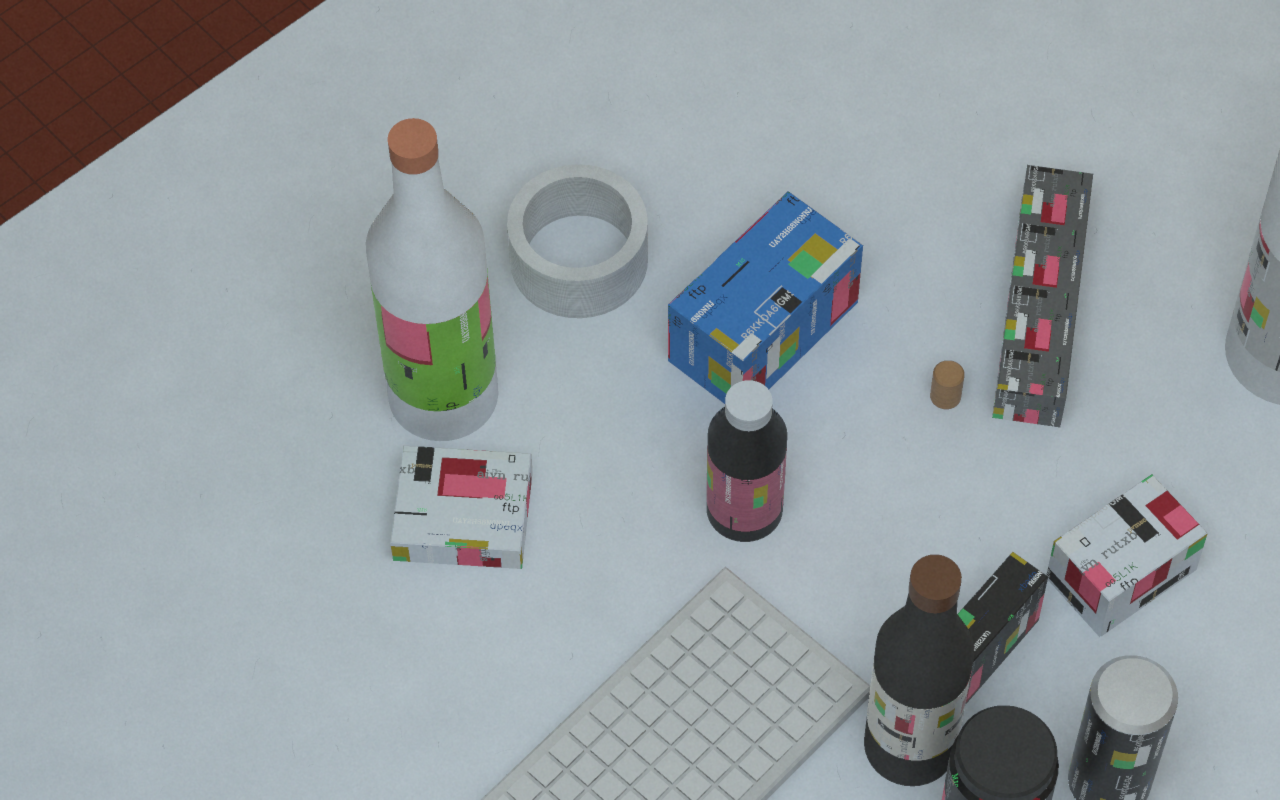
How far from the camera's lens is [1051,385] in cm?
212.2

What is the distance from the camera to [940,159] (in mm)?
2268

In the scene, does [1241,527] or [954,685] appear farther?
[1241,527]

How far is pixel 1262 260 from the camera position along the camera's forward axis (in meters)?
2.057

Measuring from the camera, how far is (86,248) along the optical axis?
2235 millimetres

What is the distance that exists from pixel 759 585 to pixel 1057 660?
202mm

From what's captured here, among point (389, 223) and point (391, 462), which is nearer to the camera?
point (389, 223)

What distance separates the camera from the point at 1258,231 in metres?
2.058

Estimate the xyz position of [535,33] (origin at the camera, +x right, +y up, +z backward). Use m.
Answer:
(-0.077, 0.271, -2.329)

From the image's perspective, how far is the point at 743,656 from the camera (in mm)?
2046

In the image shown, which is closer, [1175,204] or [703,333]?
[703,333]

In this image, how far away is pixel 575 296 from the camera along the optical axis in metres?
2.177

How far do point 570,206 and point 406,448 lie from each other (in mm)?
233

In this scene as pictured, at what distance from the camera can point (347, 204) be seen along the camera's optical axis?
225.2cm

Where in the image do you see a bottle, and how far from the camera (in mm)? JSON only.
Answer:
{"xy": [431, 296], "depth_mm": 1995}

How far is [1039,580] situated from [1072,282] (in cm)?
24.8

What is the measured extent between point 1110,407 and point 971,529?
0.138 metres

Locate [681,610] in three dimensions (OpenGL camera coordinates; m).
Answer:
(0.027, -0.138, -2.067)
